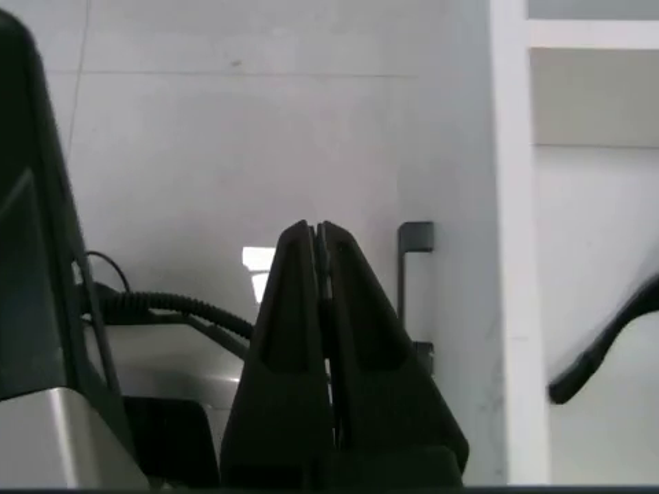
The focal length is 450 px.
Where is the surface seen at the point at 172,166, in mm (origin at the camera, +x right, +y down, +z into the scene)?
(-249, -126, 687)

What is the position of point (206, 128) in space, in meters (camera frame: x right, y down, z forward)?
(-0.197, -0.188, 0.699)

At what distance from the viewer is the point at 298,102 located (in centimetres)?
68.4

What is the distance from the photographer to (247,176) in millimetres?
677

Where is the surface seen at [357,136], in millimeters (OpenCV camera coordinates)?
(41, -165, 680)

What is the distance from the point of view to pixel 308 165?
678 mm

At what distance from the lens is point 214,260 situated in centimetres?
66.5

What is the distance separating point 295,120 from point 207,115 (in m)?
0.146

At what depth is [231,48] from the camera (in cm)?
71.8

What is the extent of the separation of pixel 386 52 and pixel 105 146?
46.1cm

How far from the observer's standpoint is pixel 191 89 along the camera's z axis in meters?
0.711

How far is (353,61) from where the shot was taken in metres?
0.693

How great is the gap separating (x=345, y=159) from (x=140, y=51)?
389 mm

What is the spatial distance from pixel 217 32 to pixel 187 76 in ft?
0.299

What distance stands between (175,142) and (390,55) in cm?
36.0

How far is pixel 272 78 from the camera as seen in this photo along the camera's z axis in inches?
27.42

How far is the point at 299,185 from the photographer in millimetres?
673

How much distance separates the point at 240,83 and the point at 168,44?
0.146 m
